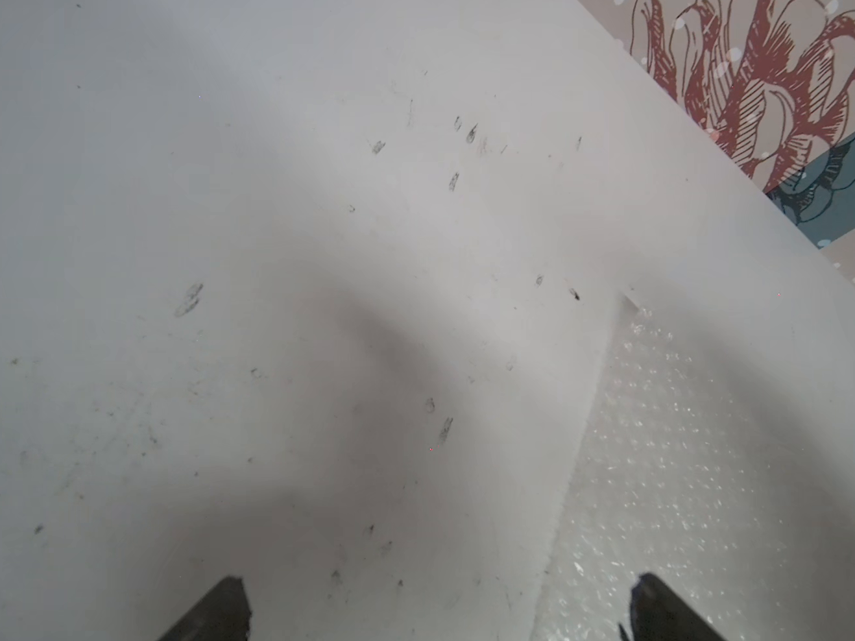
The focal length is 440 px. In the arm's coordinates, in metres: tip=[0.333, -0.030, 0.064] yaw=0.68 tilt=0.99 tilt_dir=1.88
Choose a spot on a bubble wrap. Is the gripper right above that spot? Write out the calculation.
Bubble wrap: at (658, 505)
Going straight down, the gripper lands at: (356, 583)
Offset right in the image ≈ 0.146 m
Offset up in the image ≈ 0.028 m
Image right, in the arm's axes = (cos(yaw), sin(yaw)) = (cos(0.68), sin(0.68)) = (0.778, 0.629)
Image up, in the arm's axes = (-sin(yaw), cos(yaw)) = (-0.629, 0.778)
Move = offset right · image right + offset up · image up = 0.146 · (0.778, 0.629) + 0.028 · (-0.629, 0.778) = (0.096, 0.114) m
Goal = tip + move = (0.333, -0.030) + (0.096, 0.114) = (0.429, 0.084) m
Length of the move = √(0.096² + 0.114²) = 0.149 m
Lined up (within 0.02 m)? 0.149 ≥ 0.02, so no
